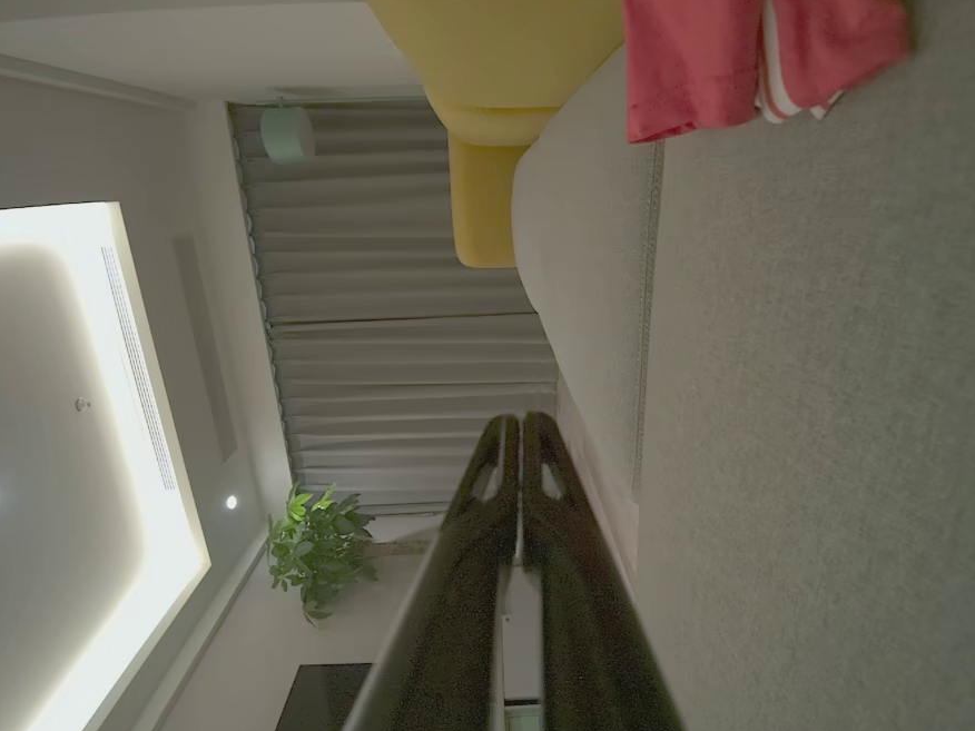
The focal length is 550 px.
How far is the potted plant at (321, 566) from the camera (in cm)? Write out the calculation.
Physical span ≈ 67.7 cm
Edges: (316, 501), (325, 617)
Span in the image = √((325 − 316)² + (617 − 501)²) = 116 px
Depth = focal length × physical span ÷ span in the image = 550 × 67.7 ÷ 116 = 321.0 cm
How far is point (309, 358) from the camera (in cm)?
370.7
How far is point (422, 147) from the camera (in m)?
3.314
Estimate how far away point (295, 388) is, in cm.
376.2
